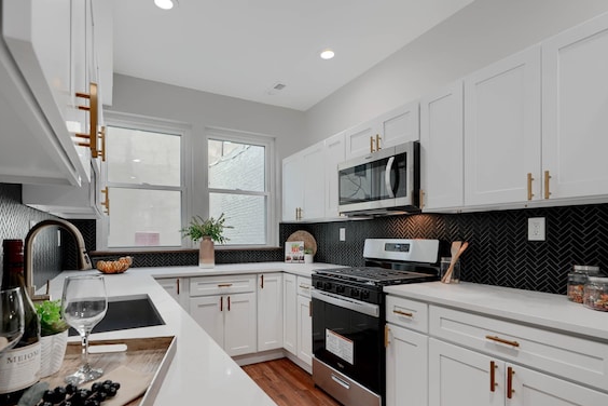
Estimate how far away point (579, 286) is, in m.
1.57
